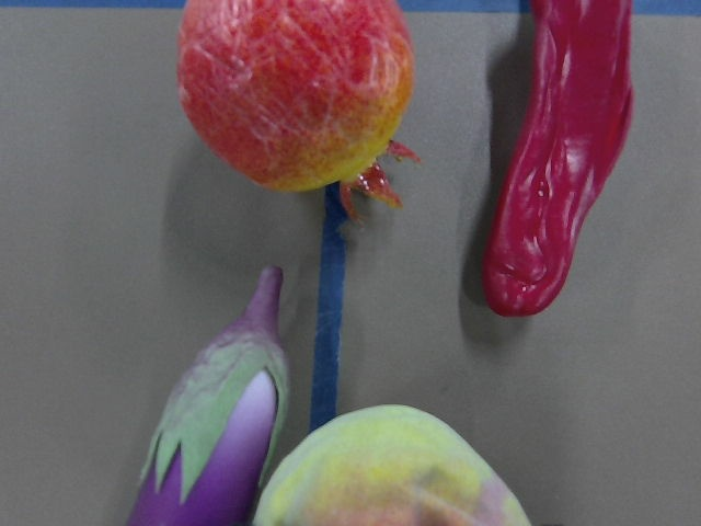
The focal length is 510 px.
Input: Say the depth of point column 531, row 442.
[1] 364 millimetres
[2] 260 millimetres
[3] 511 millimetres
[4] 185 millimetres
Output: 4
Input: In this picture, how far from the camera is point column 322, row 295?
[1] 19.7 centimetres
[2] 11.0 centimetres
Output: 1
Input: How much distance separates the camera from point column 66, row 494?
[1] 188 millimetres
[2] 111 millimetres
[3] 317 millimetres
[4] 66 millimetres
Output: 1
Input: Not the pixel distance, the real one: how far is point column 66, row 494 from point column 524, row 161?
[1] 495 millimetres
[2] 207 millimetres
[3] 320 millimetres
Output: 2
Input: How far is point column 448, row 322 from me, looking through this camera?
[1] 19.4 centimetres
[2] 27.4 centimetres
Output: 1
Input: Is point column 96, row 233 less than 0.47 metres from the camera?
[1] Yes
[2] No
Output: 1
